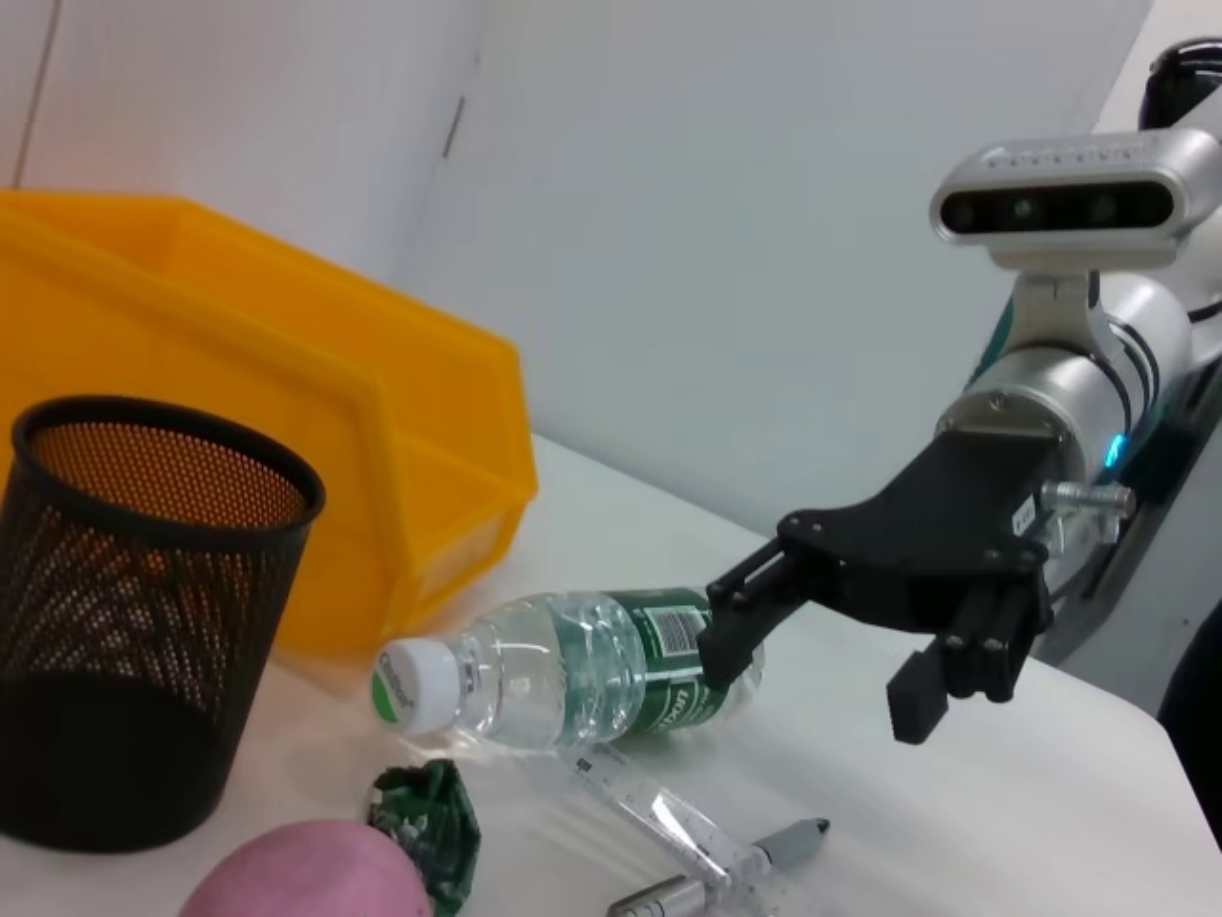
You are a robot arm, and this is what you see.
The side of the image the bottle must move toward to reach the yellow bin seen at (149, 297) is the left.
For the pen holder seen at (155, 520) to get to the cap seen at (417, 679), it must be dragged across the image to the right.
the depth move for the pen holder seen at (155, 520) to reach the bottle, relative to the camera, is farther
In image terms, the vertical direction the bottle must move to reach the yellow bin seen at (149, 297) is up.
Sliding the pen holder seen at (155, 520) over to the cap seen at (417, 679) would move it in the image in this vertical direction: down.
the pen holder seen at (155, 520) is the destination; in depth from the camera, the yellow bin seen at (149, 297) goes closer
